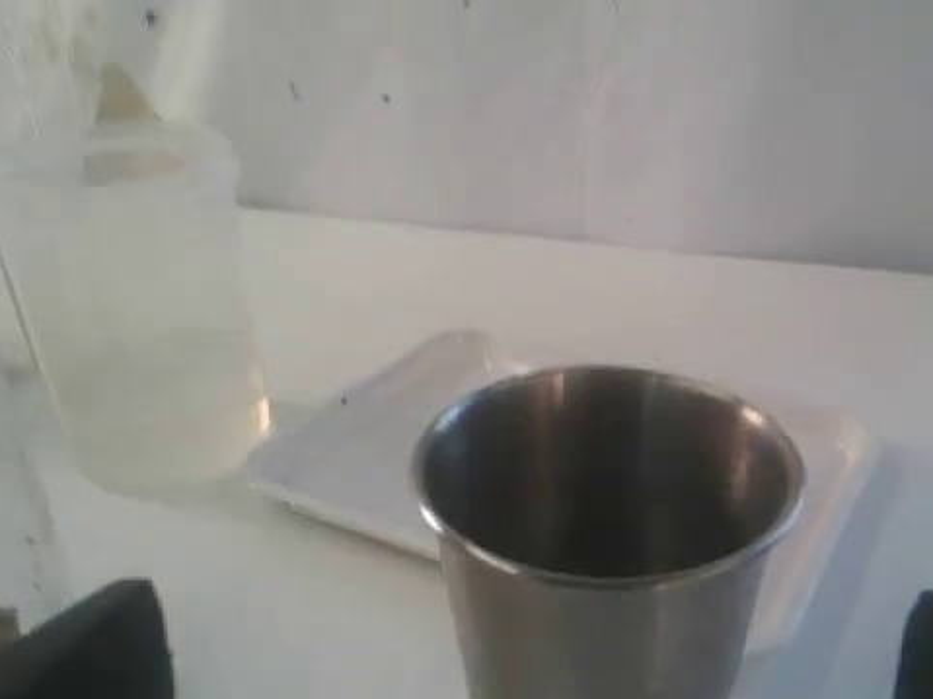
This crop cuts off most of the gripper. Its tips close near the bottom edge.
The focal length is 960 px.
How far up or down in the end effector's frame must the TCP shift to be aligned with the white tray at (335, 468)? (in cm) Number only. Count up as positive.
-10.0
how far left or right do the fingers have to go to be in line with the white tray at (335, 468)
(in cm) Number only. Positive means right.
-8.6
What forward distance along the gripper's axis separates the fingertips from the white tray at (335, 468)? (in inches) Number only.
12.3
